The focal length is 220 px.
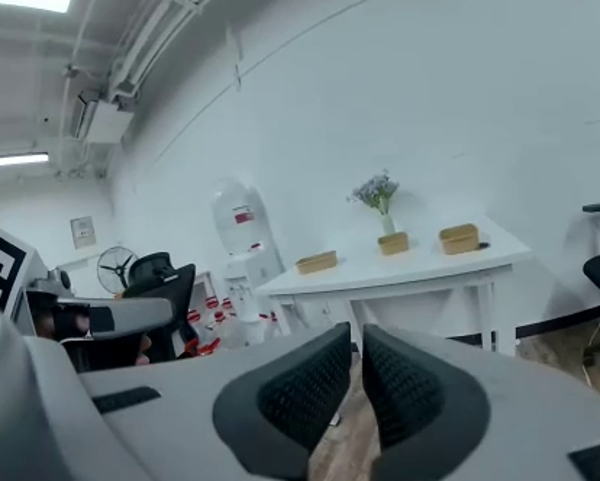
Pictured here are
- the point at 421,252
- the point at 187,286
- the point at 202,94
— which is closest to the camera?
the point at 421,252

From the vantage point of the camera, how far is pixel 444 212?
92.2 centimetres

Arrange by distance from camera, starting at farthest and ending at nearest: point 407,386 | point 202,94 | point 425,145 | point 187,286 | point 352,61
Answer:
point 202,94, point 187,286, point 352,61, point 425,145, point 407,386

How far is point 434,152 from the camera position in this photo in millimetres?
880

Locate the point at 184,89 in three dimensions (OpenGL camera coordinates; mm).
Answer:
(-1325, 1561, -2002)

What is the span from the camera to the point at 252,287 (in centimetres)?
141.5

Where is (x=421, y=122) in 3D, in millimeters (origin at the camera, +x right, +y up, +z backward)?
(585, 596, -877)

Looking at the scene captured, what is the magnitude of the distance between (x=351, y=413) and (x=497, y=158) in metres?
1.48

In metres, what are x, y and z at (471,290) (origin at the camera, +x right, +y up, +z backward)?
(0.875, -0.288, -0.904)

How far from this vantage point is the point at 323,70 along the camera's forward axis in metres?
1.11

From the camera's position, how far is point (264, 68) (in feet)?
4.45

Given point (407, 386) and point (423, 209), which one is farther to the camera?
point (423, 209)

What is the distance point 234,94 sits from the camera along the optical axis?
1581 mm

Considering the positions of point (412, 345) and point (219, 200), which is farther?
point (219, 200)

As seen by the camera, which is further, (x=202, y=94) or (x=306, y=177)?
(x=202, y=94)

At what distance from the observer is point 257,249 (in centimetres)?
157.6

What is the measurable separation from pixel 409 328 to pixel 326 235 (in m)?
0.77

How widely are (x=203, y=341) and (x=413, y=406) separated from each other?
184.2 cm

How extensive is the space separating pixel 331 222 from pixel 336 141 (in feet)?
1.60

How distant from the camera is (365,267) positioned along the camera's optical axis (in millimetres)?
707

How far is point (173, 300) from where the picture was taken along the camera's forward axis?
1328 millimetres

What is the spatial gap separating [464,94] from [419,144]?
34.7 centimetres

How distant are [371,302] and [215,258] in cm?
155.0
